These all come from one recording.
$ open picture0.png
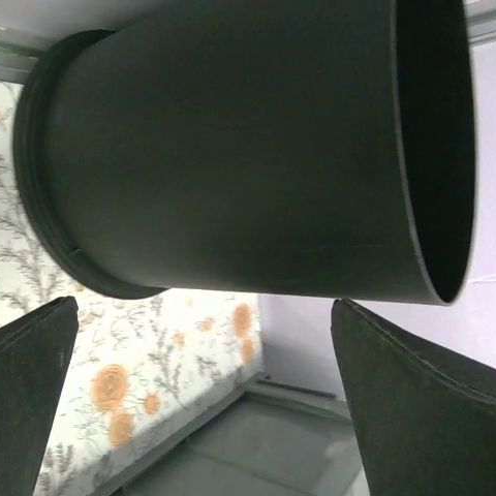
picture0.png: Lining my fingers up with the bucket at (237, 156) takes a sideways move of 14 mm to the right.
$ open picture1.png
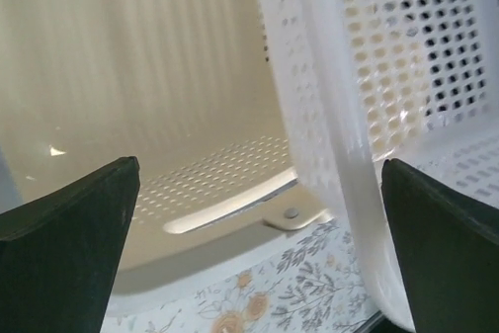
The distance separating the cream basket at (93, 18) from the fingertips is 265 mm.
